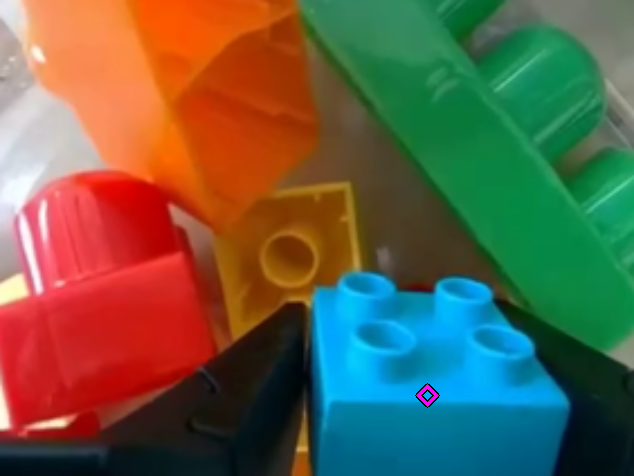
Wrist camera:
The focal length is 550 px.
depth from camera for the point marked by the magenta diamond 6.9 cm
